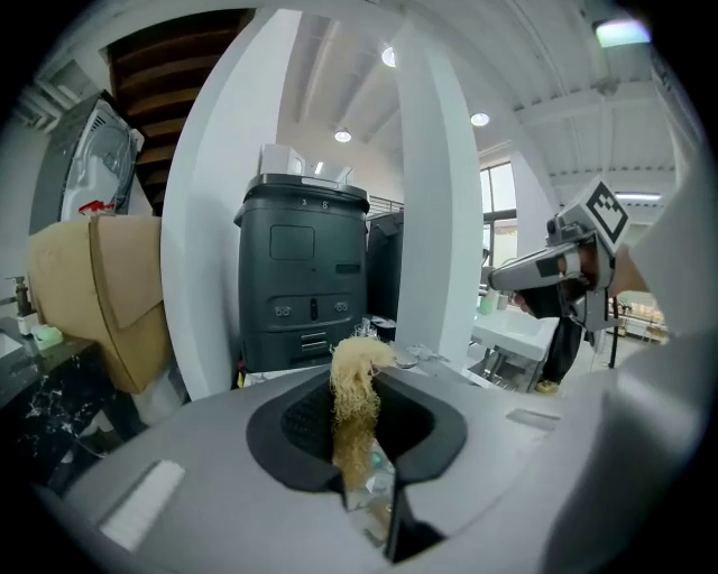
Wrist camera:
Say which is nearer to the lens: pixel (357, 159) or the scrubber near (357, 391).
scrubber near (357, 391)
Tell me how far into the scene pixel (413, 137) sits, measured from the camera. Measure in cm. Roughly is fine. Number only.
55
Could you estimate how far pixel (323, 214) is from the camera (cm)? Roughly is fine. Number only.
61
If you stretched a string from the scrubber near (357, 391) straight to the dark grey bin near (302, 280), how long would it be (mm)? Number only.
554
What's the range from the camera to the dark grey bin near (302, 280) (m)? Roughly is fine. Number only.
0.60
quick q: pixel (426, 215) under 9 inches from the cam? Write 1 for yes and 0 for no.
0
